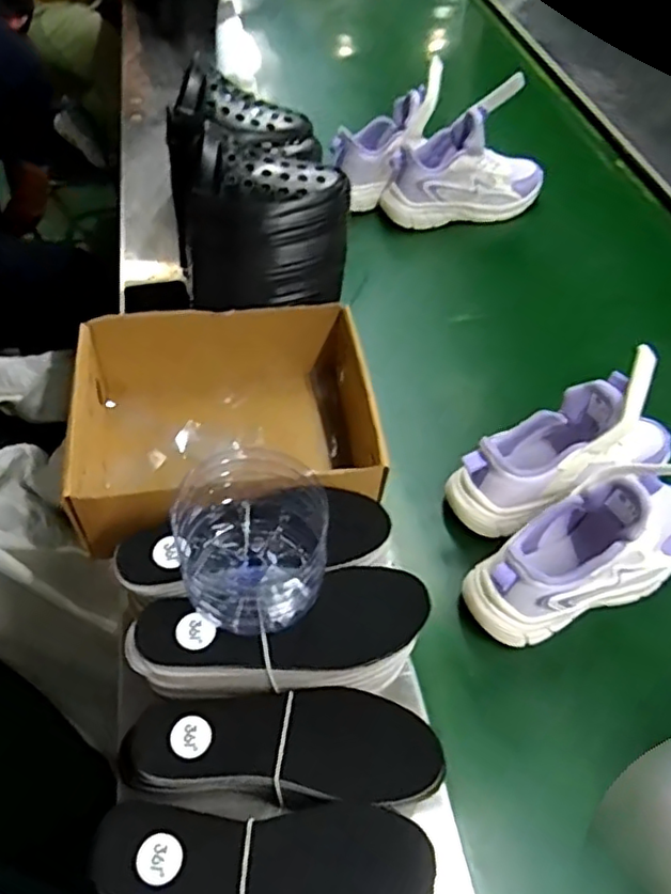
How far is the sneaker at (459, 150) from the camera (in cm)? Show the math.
Edges: (521, 72), (393, 223)
Actual span across the line of sight: about 28.4 cm
Span in pixels = sqrt((521 - 393)^2 + (223 - 72)^2) = 198 px
Focal length: about 680 px
Depth = focal length * actual span / span in pixels = 680 * 28.4 / 198 = 97.5 cm
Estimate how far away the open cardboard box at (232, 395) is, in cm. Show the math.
Edges: (63, 445), (387, 445)
Actual span across the line of sight: about 31.5 cm
Span in pixels = 387 - 63 = 324 px
Depth = focal length * actual span / span in pixels = 680 * 31.5 / 324 = 66.1 cm
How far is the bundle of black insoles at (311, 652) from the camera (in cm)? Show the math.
Edges: (125, 635), (421, 629)
Actual span across the line of sight: about 21.9 cm
Span in pixels = sqrt((421 - 125)^2 + (635 - 629)^2) = 296 px
Depth = focal length * actual span / span in pixels = 680 * 21.9 / 296 = 50.3 cm
